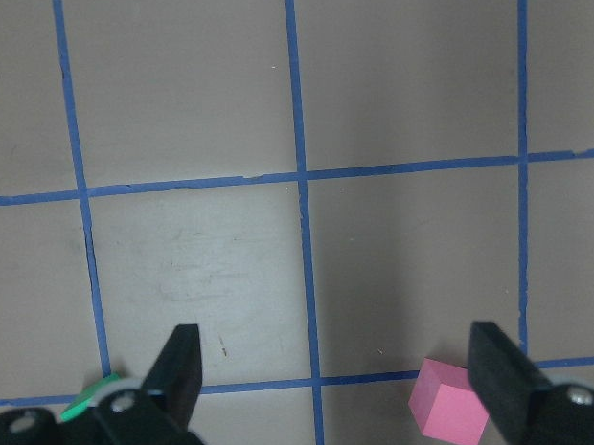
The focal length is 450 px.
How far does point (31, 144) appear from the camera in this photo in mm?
474

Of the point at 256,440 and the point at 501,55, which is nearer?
the point at 501,55

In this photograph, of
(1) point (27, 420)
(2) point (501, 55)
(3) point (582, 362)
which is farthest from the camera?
(3) point (582, 362)

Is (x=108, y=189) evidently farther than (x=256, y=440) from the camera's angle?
No

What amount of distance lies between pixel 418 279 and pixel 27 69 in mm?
469

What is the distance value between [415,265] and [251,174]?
20.4 cm

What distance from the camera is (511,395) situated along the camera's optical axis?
113mm

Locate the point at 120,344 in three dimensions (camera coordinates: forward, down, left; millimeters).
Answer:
(503, 138, 198)

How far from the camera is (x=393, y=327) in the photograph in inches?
19.68

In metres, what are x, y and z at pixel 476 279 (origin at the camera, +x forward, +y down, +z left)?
(0.493, 0.064, -0.198)

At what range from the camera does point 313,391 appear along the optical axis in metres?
0.51

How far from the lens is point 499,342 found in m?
0.12

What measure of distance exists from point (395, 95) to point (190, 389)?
404mm

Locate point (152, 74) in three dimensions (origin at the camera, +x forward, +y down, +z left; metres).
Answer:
(0.464, -0.153, 0.149)

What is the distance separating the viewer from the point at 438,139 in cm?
47.2

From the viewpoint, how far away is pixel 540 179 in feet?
1.57

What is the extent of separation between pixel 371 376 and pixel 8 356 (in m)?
0.41

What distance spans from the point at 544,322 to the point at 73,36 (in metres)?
0.59

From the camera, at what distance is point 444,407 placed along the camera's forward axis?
443 mm

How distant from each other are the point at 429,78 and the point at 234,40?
0.21 metres

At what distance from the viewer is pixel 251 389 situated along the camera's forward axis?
510mm

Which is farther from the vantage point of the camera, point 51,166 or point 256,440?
point 256,440

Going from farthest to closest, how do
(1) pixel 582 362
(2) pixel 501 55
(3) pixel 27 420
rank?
(1) pixel 582 362 > (2) pixel 501 55 > (3) pixel 27 420
